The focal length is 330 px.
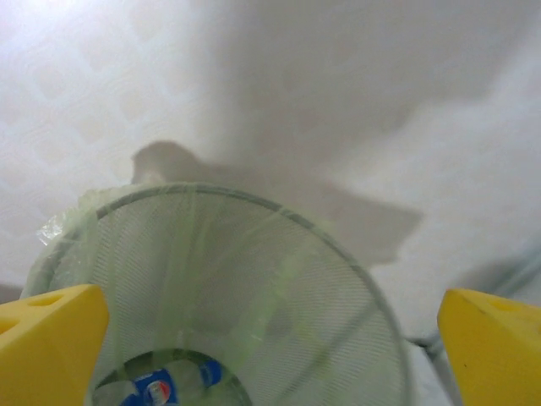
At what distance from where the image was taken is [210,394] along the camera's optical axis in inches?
17.09

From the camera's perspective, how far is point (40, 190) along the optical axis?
1.084 feet

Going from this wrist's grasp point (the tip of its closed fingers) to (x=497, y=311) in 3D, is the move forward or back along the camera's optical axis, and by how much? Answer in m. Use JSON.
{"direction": "back", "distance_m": 0.017}

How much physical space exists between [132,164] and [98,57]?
102mm

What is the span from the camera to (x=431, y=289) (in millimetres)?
573

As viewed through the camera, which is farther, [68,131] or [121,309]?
[121,309]

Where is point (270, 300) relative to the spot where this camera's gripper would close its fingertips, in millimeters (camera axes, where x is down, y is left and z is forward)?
(85, 0, 288)

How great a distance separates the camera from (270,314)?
0.389 meters

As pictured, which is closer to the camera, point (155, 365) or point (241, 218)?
point (241, 218)

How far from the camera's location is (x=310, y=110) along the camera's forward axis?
1.051ft

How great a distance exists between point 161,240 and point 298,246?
138 millimetres

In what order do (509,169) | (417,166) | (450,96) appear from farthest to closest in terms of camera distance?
(509,169) → (417,166) → (450,96)

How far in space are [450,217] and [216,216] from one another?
33.3cm

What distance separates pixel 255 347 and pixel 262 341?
1.9 cm

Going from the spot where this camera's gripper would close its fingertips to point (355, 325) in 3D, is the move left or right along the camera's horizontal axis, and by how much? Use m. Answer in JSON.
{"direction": "right", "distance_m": 0.078}

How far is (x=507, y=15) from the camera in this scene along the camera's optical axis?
293mm

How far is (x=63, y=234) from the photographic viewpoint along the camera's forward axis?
0.694 ft

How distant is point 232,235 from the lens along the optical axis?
0.353 meters

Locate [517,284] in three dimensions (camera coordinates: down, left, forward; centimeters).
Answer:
(14.2, -42.6, 56.2)

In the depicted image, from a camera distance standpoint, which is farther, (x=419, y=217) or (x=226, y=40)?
(x=419, y=217)

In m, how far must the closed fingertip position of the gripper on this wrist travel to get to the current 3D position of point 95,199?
0.206

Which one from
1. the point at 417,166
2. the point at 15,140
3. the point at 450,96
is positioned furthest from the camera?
the point at 417,166

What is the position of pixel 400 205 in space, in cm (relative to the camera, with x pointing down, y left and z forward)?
(0.6, -17.0, 42.8)

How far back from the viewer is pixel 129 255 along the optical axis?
11.50 inches

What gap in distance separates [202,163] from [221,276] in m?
0.133

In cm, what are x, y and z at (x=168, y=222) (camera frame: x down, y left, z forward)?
(2.0, 9.6, 31.5)

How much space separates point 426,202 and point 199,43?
13.28 inches
